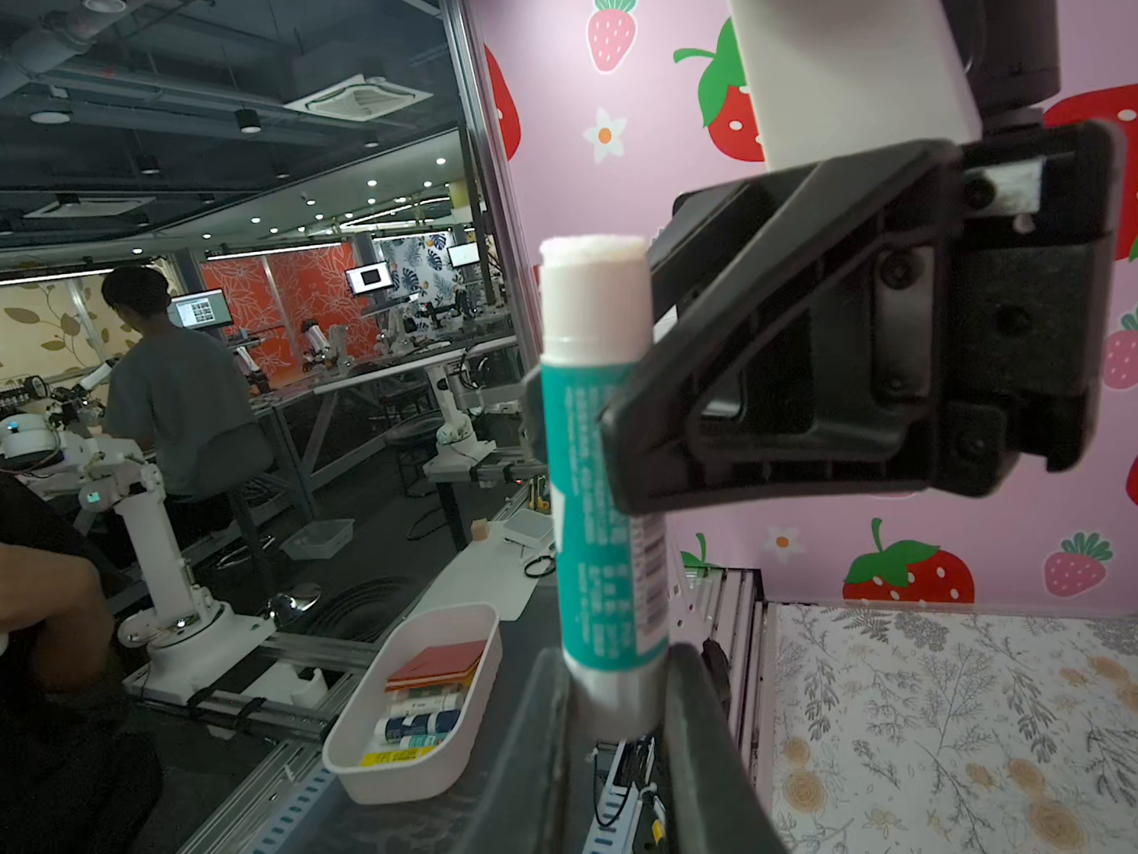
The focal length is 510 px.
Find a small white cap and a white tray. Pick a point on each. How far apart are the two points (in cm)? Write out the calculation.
Small white cap: at (595, 269), depth ≈ 7.7 cm
White tray: at (397, 782), depth ≈ 54.7 cm
Offset in the image plane ≈ 47.0 cm
Depth offset = 54.7 - 7.7 = 47.0 cm
Straight-line distance = √(offset in the image plane² + depth offset²) = √(47.0² + 47.0²) = 66.5 cm
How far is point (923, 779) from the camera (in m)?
0.491
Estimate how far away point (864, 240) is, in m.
0.100
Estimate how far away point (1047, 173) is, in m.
0.102
